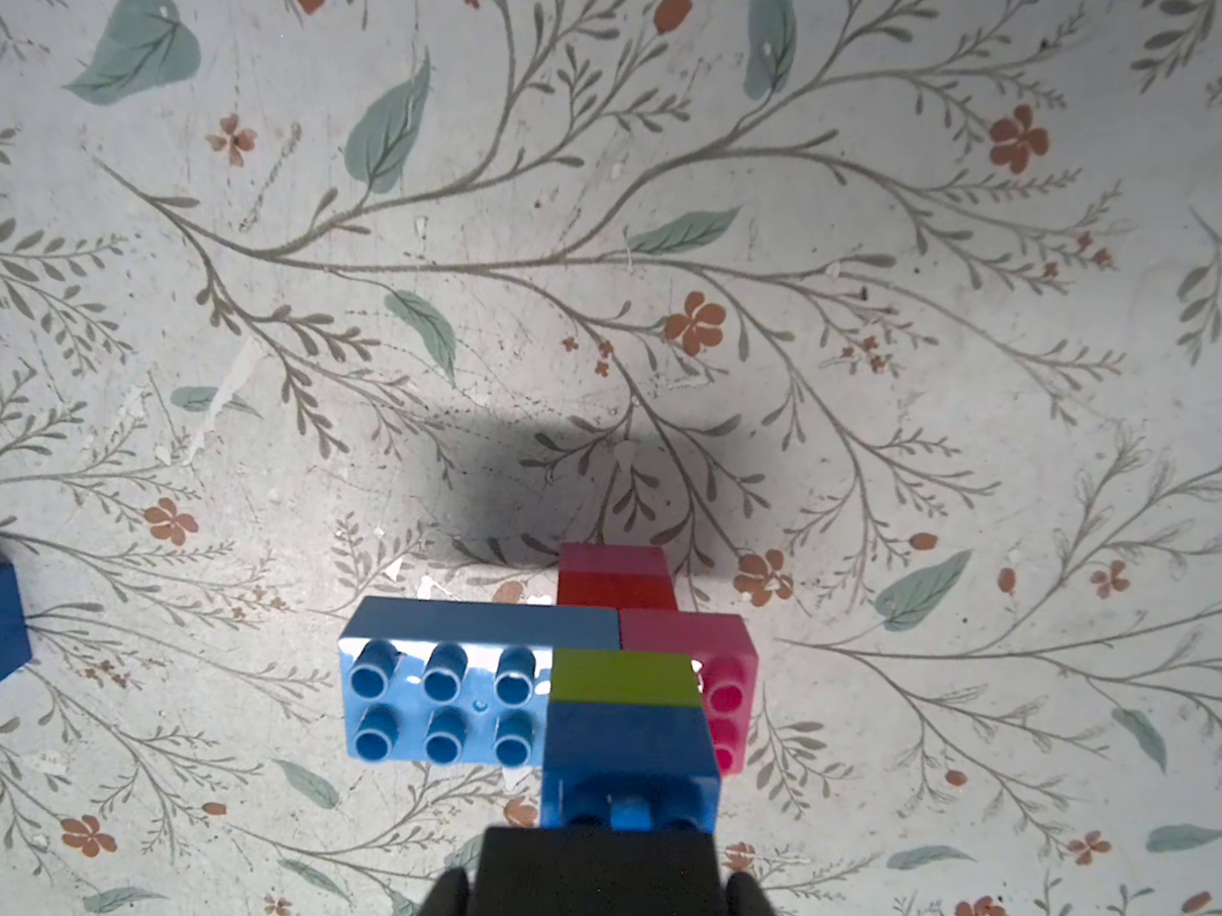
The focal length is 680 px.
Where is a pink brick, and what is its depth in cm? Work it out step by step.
Position in the image: (583, 556)
Endpoints: (560, 557), (667, 561)
Span in pixels = sqrt((667 - 560)^2 + (561 - 557)^2) = 107 px
Physical span: about 3.2 cm
Depth = focal length * physical span / span in pixels = 680 * 3.2 / 107 = 20.3 cm
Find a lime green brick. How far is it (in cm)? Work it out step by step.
Position in the image: (636, 679)
Endpoints: (551, 674), (696, 681)
Span in pixels = sqrt((696 - 551)^2 + (681 - 674)^2) = 145 px
Physical span: about 3.1 cm
Depth = focal length * physical span / span in pixels = 680 * 3.1 / 145 = 14.5 cm
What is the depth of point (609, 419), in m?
0.195
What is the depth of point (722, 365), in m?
0.191
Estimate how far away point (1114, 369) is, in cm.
19.3
